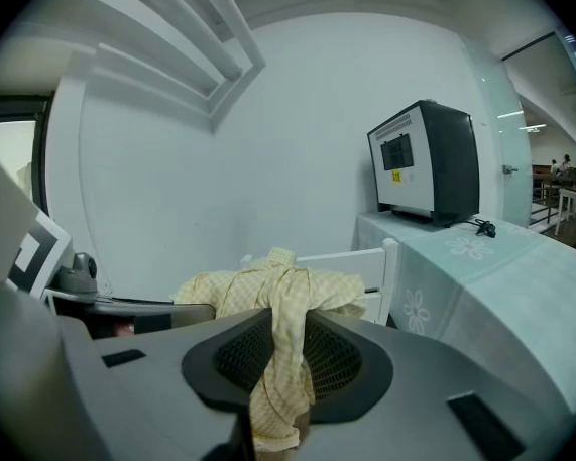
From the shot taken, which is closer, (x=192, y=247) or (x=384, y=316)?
(x=384, y=316)

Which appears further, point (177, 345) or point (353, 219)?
point (353, 219)

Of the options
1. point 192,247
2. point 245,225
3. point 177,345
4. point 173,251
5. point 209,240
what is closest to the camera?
point 177,345

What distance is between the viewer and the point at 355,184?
3.110ft

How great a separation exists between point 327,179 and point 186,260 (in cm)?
97.4

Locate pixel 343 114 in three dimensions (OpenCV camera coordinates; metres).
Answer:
(0.364, -0.772, 0.840)

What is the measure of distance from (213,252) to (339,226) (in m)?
0.860

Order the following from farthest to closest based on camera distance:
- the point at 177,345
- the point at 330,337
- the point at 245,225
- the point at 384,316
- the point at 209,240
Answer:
the point at 245,225, the point at 209,240, the point at 384,316, the point at 330,337, the point at 177,345

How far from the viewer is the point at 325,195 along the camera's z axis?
1005mm

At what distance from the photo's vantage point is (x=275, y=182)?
103.9 centimetres

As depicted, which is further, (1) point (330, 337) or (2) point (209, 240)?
(2) point (209, 240)

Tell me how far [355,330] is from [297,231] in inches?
40.82

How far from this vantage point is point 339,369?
63mm

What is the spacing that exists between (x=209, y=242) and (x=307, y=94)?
1.179m

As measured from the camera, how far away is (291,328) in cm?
9.5

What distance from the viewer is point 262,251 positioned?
1.192 m

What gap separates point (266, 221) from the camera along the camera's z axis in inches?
44.20

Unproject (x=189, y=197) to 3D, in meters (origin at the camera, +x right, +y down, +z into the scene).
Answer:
(-0.566, -0.194, 0.777)

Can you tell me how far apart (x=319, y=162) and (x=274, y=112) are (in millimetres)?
478

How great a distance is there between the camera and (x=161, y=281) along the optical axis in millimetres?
539

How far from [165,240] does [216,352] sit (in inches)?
30.45

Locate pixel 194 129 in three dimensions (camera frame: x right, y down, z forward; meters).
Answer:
(-0.637, -0.692, 0.837)

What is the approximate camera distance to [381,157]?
673 millimetres
